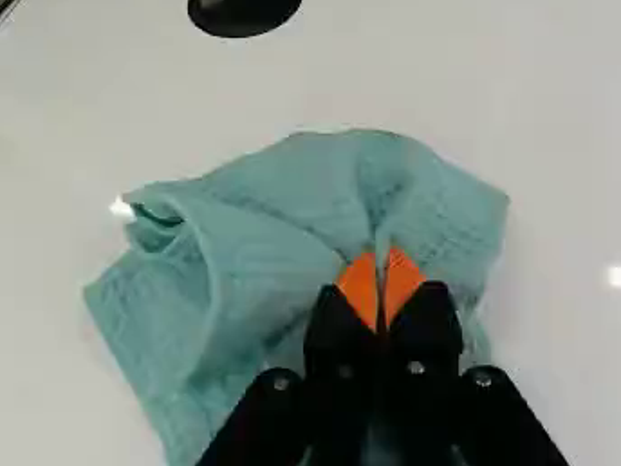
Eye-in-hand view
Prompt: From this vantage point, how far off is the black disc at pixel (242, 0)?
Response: 0.326 meters

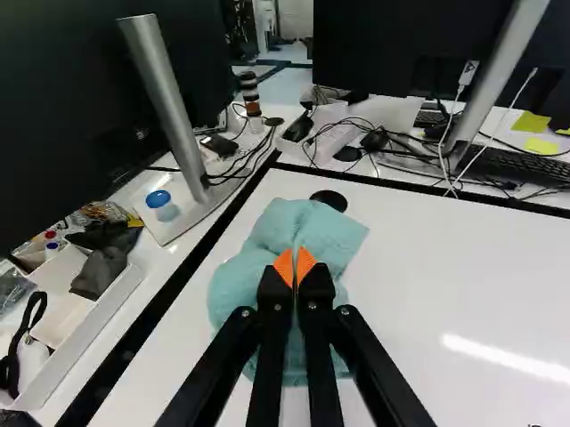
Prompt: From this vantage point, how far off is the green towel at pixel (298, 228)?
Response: 0.211 meters

